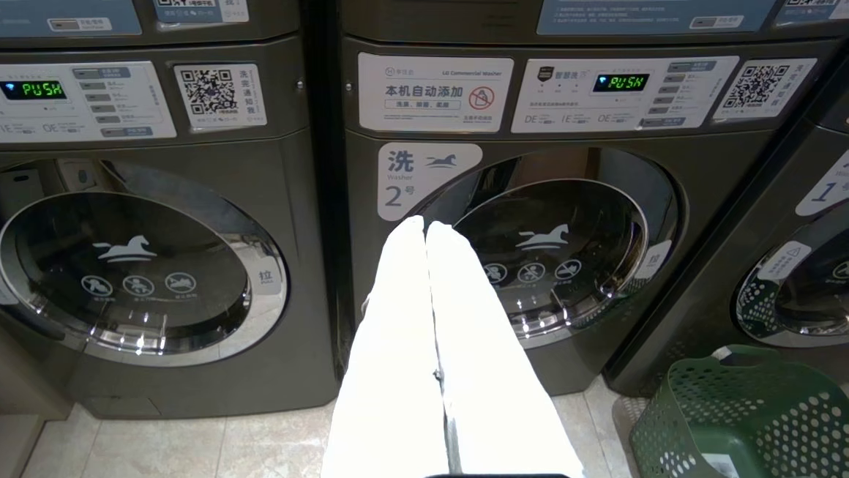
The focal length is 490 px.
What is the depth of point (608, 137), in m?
0.689
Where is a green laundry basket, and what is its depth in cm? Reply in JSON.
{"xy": [740, 434], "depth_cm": 127.1}
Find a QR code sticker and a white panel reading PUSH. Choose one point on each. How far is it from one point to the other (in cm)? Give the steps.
QR code sticker: pixel (209, 83), depth: about 59.9 cm
White panel reading PUSH: pixel (89, 101), depth: about 59.5 cm
Offset across the image: about 14.9 cm
Depth offset = 59.9 - 59.5 = 0.4 cm
Straight-line distance = sqrt(offset across the image^2 + depth offset^2) = sqrt(14.9^2 + 0.4^2) = 14.9 cm
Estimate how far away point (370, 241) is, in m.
0.839
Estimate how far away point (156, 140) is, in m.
0.648
